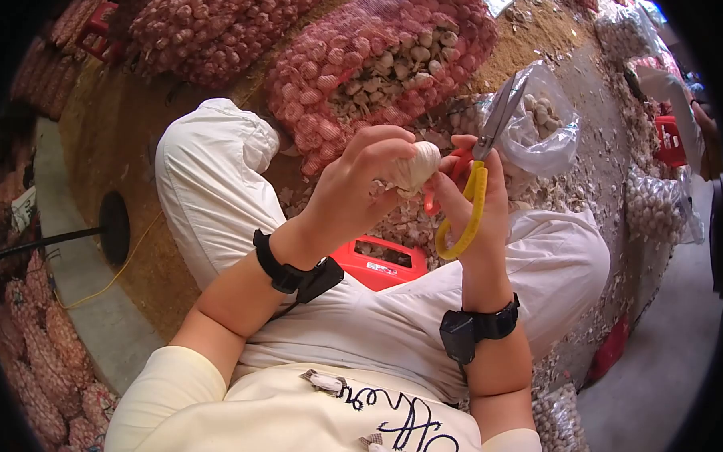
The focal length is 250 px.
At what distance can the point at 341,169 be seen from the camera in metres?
0.214

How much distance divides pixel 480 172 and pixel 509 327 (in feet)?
0.553

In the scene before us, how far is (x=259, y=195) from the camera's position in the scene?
38.2 centimetres

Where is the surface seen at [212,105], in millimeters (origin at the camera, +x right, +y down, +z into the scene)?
(-313, -261, 409)

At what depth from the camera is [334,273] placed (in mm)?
302

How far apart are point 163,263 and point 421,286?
1060 millimetres

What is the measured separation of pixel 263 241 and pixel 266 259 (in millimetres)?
26

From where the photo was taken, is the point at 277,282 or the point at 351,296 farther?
the point at 351,296

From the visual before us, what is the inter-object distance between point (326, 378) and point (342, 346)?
10.7 cm

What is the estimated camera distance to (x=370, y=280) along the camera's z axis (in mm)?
422

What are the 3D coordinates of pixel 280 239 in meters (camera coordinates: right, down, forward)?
(-0.087, 0.014, 0.256)

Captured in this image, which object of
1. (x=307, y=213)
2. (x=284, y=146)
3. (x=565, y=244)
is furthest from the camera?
(x=284, y=146)

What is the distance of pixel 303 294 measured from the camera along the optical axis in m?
0.311

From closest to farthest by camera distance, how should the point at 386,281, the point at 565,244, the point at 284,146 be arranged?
the point at 565,244 → the point at 386,281 → the point at 284,146

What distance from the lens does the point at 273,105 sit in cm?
58.1

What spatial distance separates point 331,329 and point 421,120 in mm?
658

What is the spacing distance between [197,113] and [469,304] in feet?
1.795

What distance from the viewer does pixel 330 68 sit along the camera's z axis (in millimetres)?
501

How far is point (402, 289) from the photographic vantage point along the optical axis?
371 mm

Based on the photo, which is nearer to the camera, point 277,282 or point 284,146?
point 277,282

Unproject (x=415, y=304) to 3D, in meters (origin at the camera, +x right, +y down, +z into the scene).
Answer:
(0.081, 0.116, 0.348)

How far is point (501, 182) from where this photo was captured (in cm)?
21.0

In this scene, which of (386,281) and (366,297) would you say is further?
(386,281)
